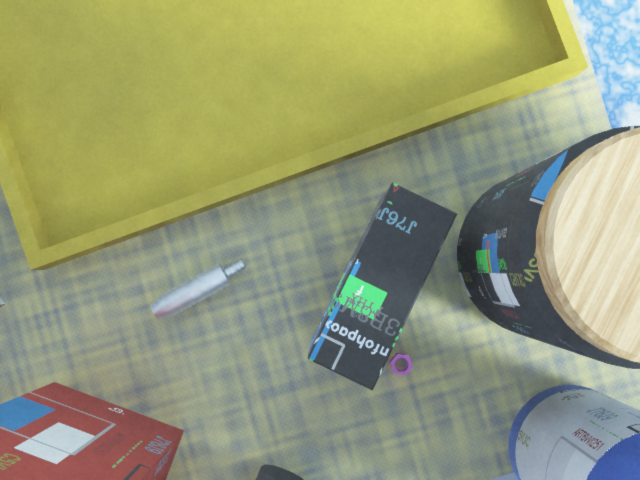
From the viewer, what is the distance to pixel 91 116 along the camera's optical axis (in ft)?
1.294

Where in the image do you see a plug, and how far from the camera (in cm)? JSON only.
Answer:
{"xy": [195, 289], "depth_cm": 38.2}

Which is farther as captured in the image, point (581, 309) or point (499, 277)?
point (499, 277)

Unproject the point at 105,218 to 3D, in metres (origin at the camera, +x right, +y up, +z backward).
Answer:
(-0.106, 0.011, -0.393)

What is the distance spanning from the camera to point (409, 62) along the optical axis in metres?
0.394

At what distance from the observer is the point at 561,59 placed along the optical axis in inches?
15.24

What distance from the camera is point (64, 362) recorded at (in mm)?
393

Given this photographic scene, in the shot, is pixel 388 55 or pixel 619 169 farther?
pixel 388 55

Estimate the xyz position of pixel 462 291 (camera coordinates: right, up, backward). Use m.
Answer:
(0.070, -0.025, -0.393)

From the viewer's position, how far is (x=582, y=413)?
329 mm

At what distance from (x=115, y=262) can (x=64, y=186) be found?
1.78 inches

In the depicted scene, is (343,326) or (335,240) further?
(335,240)

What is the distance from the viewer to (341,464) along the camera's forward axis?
15.36 inches

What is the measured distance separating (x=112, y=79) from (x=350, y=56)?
0.119 m

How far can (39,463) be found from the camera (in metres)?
0.278

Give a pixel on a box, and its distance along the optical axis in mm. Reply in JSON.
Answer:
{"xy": [380, 285], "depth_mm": 317}

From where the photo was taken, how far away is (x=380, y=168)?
0.395m

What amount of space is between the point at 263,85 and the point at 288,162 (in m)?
0.045

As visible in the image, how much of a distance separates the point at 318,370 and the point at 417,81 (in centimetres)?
15.1
